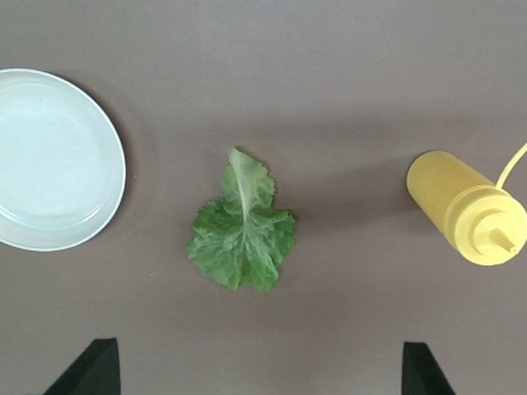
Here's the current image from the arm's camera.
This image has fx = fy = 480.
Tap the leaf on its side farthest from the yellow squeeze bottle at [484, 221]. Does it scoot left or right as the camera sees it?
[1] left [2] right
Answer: 2
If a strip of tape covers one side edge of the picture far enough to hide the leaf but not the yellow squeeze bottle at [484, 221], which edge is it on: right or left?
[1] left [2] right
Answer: 1
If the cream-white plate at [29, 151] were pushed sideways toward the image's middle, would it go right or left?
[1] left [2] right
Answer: 2
